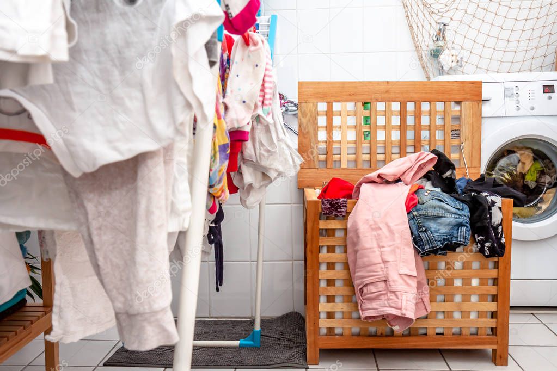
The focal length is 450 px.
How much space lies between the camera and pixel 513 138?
2.05 metres

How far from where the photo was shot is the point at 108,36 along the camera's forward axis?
23.3 inches

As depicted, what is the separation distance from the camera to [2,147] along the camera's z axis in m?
0.63

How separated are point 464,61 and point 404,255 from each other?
1.31 m

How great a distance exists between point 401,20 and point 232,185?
1.35m

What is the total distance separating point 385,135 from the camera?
2111 mm

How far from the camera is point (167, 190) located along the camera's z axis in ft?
2.06

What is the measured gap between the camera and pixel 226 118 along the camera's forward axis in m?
1.12

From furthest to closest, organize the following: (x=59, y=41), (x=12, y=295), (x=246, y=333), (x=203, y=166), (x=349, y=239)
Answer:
1. (x=246, y=333)
2. (x=349, y=239)
3. (x=12, y=295)
4. (x=203, y=166)
5. (x=59, y=41)

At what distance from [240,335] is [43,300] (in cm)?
87

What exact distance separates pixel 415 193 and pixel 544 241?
0.93 m

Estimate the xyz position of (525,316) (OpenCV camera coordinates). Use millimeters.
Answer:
(1170, 621, 2117)

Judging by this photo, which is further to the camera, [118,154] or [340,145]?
[340,145]

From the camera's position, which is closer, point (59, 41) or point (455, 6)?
point (59, 41)

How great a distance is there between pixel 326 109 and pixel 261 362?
114 cm

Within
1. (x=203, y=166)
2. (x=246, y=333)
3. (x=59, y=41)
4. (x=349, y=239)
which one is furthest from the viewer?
(x=246, y=333)

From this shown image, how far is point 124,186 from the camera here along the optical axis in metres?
0.61

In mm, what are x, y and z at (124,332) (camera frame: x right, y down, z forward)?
(-207, 198, 602)

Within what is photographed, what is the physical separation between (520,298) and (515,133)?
801 mm

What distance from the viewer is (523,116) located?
2.06 meters

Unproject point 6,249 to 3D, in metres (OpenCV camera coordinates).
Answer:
(-0.75, 0.18, 1.22)

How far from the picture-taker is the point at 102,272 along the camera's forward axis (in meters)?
0.61

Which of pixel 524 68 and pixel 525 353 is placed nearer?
pixel 525 353
